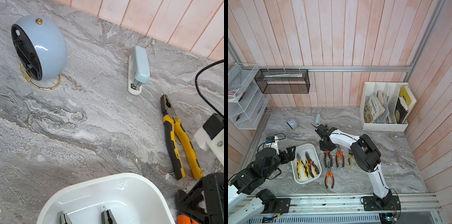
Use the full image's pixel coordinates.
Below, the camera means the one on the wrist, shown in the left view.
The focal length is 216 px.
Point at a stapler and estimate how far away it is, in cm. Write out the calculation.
Position in the image: (138, 70)
Opposite edges: (137, 95), (140, 46)
Size in the image = √((140 − 137)² + (95 − 46)²) = 49 px
Real size ≈ 9.8 cm
Depth = focal length × real size / size in the image = 216 × 9.8 / 49 = 43.2 cm
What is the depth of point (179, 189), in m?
0.355
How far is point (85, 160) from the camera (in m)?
0.337
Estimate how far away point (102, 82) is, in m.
0.426
